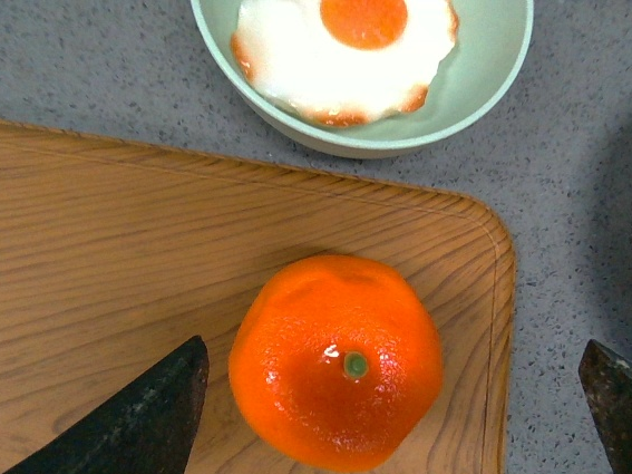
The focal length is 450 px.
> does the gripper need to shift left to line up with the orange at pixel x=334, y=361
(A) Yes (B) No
A
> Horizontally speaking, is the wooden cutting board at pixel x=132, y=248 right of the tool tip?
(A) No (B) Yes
A
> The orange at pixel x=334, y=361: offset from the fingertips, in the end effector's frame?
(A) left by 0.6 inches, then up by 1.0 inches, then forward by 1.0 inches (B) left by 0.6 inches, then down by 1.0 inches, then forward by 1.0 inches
B
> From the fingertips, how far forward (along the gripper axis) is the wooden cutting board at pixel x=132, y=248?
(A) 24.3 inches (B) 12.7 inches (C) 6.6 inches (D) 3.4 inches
D
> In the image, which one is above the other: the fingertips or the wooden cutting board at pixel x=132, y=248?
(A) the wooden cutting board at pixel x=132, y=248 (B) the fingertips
A
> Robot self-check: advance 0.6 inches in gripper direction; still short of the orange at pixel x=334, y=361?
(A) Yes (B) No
A
